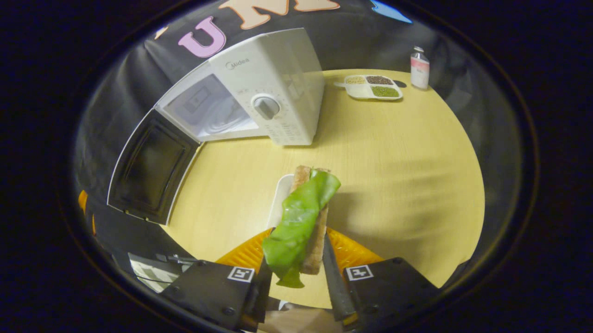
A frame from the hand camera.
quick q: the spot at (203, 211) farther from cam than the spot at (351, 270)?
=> Yep
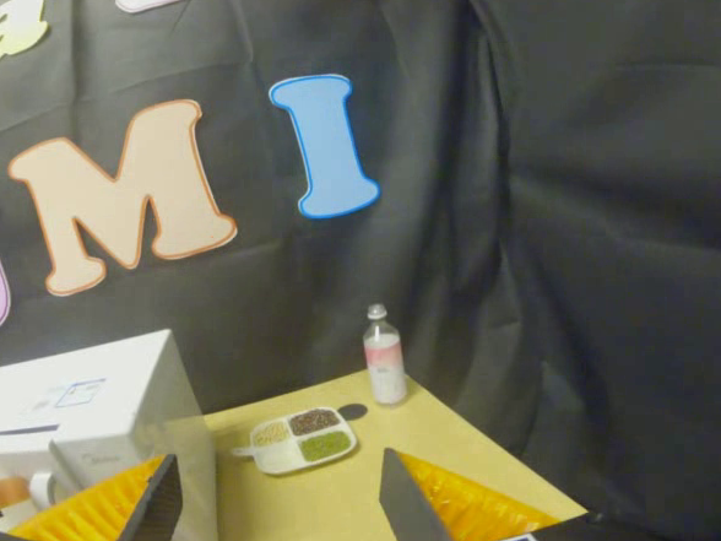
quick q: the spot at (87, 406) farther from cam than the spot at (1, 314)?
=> Nope
